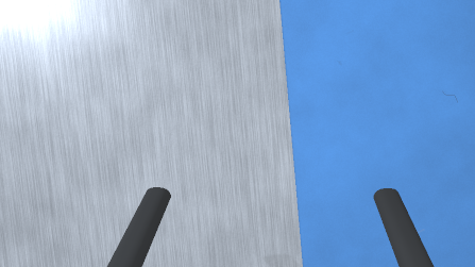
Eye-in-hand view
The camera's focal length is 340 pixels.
### Would a 20 centimetres advance of the TCP along its approach vector fall short of the spot at column 258, row 18? Return a boolean.
false

### Tell me the sideways offset of the spot at column 258, row 18 relative to the end effector. Answer in centimeters. No need to be exact. Reply in plain English.
Just about 1 centimetre to the left.

### Would the hand remain short of the spot at column 360, row 107 following a 8 centimetres forward move along its axis? Return a boolean.
false

### what's the side-to-side gap from the fingers to the spot at column 360, row 107
Answer in centimeters. No need to be exact. Reply in plain English.
5 centimetres to the right.

